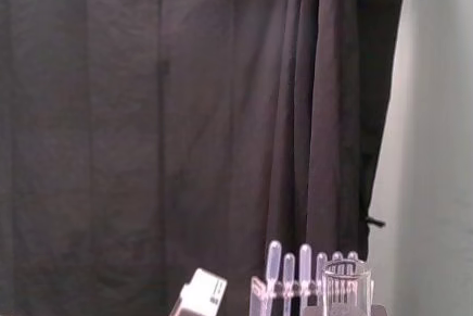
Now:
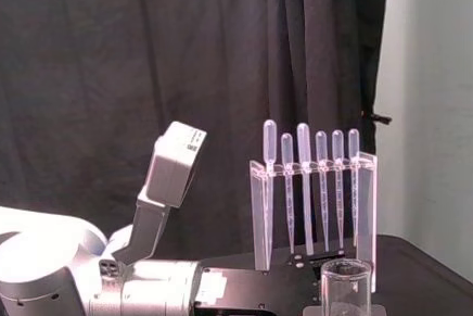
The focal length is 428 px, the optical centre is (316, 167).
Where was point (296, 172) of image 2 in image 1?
[296, 294]
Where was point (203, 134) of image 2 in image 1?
[223, 282]
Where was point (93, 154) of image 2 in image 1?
[89, 234]
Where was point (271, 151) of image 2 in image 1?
[274, 270]
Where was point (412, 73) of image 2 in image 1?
[407, 181]
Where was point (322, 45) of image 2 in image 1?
[326, 156]
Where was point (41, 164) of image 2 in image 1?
[35, 240]
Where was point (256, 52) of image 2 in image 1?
[261, 151]
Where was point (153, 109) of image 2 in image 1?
[155, 196]
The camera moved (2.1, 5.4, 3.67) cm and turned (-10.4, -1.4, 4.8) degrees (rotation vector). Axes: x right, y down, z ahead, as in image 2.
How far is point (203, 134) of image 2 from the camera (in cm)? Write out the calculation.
Match in image 1: (223, 282)
Lens distortion: small
Without the rotation = (223, 282) rotated by (10.4, 1.4, -4.8) degrees = (243, 208)
Parallax in y = 208 - 134 = 74 px
Pixels from centre = 208 - 167 = 41 px
Depth = (focal length × move down - pixels from centre × move ahead) / parallax = (428 × 5.4 - 41 × 3.67) / 74 = (2311.2 - 150.47) / 74 = 2160.73 / 74 = 29.2 cm
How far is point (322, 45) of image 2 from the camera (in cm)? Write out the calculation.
Match in image 1: (326, 156)
Lens distortion: small
Without the rotation = (326, 156) rotated by (10.4, 1.4, -4.8) degrees = (333, 76)
Parallax in y = 76 - 45 = 31 px
Pixels from centre = 76 - 167 = -91 px
Depth = (focal length × move down - pixels from centre × move ahead) / parallax = (428 × 5.4 - (-91) × 3.67) / 31 = (2311.2 - (-333.97)) / 31 = 2645.17 / 31 = 85.3 cm
